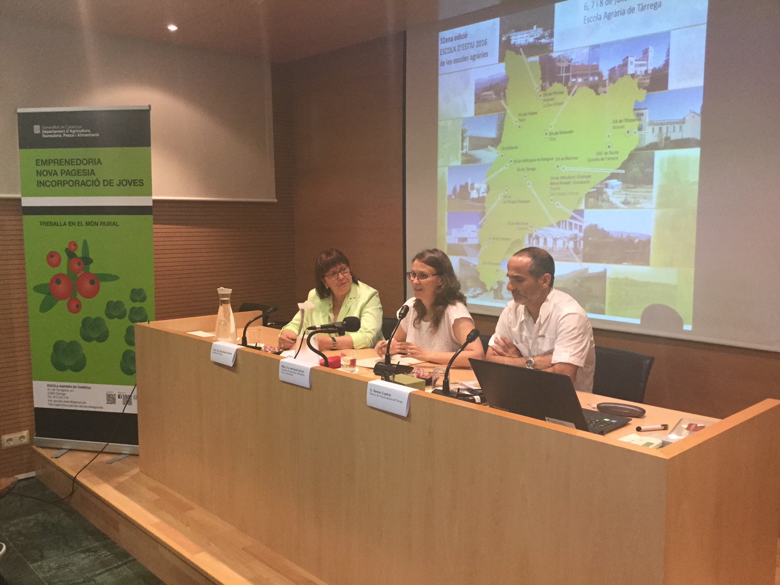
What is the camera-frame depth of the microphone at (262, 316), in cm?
359.8
